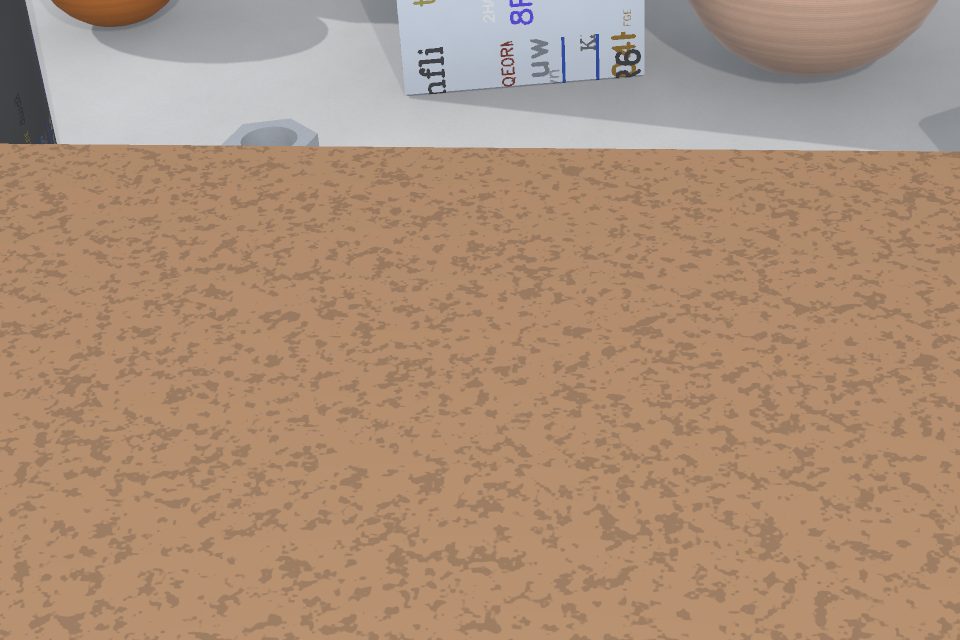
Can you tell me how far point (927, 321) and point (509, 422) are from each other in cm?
4.8

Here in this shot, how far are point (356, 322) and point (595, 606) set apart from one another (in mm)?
52

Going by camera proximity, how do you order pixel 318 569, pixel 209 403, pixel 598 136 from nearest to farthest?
pixel 318 569
pixel 209 403
pixel 598 136

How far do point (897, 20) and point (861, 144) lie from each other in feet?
0.098

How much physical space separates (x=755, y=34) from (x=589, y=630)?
0.266 meters

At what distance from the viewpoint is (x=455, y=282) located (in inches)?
7.44

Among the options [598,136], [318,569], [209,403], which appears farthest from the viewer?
[598,136]

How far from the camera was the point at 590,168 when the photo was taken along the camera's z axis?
21.0cm

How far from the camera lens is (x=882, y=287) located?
18.3cm

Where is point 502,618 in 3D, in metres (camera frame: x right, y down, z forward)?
(0.002, 0.026, 0.143)

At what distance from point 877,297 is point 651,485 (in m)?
0.041

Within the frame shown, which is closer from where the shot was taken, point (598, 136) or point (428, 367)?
point (428, 367)

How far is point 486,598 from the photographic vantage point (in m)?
0.145

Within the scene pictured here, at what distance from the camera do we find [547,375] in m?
0.173

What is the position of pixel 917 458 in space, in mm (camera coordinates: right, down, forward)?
(42, 13, 158)

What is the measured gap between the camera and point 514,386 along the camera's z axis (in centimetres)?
17.1

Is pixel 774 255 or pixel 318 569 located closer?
pixel 318 569

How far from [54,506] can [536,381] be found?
5.0 centimetres

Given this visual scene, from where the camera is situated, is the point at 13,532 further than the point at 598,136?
No

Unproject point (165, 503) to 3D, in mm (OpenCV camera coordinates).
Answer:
(-30, 18, 158)

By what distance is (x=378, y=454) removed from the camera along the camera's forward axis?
16.3 centimetres

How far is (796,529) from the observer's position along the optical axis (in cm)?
15.0

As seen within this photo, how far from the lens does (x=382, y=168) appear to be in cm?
21.3
